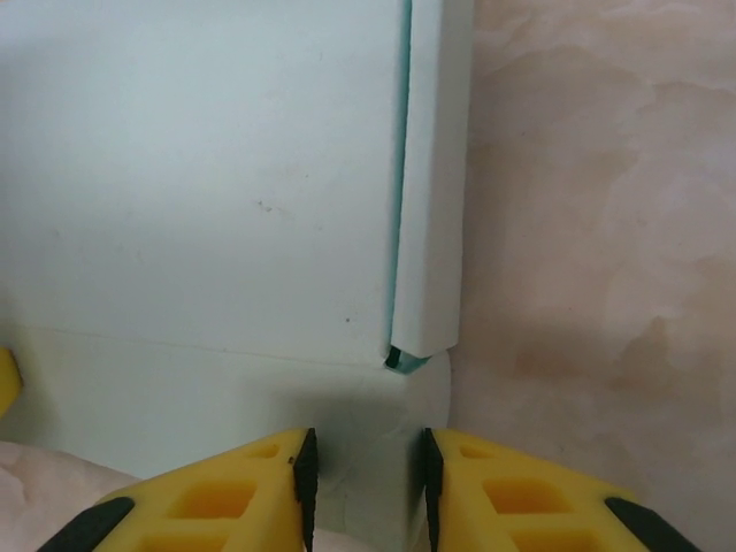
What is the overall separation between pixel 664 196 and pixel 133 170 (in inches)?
5.30

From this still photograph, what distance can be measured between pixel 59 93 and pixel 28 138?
18mm

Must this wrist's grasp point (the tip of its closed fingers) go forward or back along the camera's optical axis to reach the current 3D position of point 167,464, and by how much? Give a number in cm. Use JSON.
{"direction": "forward", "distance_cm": 2.2}

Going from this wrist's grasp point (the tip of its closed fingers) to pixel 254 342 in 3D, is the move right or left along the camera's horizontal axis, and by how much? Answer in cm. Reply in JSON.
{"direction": "left", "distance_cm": 2.5}

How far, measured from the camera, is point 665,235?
0.109 metres

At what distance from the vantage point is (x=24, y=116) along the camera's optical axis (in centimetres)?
13.6

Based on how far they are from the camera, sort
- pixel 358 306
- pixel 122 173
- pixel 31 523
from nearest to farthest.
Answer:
pixel 358 306 → pixel 122 173 → pixel 31 523

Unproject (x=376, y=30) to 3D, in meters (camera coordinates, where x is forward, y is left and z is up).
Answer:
(0.096, -0.002, 0.054)

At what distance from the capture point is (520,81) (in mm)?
136

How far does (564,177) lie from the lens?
0.402 feet

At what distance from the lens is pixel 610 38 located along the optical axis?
129 millimetres

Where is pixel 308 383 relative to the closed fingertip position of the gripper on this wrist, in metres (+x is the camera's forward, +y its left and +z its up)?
(0.000, 0.013, 0.014)

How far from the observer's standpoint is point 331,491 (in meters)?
0.095

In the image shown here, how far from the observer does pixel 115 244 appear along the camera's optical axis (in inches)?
4.64

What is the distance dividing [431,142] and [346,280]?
33 millimetres

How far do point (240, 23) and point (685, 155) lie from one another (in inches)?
4.50

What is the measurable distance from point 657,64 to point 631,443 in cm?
9.9

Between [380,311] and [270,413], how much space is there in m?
0.034

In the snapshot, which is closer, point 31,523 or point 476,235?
point 476,235

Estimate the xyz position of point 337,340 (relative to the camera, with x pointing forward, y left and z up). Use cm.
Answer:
(9.1, 0.6, -1.2)

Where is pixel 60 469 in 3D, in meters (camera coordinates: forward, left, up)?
(0.160, 0.110, -0.068)

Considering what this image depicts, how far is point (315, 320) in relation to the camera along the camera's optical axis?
94 mm

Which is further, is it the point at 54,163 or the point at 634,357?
the point at 54,163

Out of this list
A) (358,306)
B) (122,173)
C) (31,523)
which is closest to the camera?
(358,306)

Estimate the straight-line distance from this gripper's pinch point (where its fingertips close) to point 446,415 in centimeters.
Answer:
2.9

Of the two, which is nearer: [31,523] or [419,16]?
[419,16]

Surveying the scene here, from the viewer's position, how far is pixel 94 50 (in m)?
0.126
